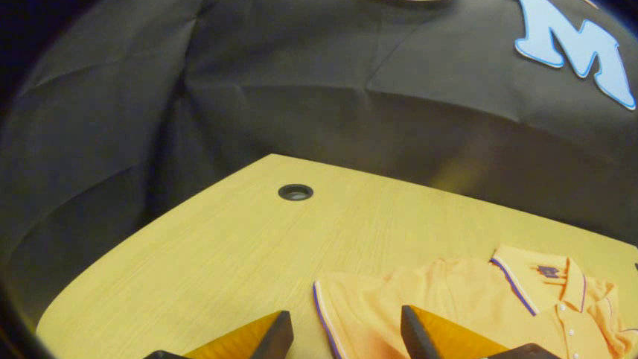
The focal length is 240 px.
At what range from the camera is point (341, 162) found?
1.670ft

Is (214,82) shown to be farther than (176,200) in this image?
No

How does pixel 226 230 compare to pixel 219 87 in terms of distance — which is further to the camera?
pixel 219 87

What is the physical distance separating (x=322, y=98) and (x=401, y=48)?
0.656ft

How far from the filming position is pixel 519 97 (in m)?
0.30

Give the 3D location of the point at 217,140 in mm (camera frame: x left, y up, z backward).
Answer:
(288, 131, -626)

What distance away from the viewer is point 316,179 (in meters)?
0.42

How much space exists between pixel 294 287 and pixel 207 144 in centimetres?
59.4

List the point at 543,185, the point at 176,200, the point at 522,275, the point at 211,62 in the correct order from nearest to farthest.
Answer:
the point at 522,275, the point at 543,185, the point at 211,62, the point at 176,200

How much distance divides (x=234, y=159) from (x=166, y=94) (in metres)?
0.33

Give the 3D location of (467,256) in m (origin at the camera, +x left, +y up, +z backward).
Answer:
(-0.181, -0.104, -0.235)

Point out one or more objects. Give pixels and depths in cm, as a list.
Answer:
- orange polo shirt [464, 296]: 16.5 cm
- wooden table [219, 259]: 22.1 cm

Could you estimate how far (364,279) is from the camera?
20.5 centimetres

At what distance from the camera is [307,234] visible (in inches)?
10.72

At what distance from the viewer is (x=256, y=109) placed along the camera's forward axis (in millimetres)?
545

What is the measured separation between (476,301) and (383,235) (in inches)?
5.67

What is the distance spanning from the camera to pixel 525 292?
0.16 meters

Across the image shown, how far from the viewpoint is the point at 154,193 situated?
637mm
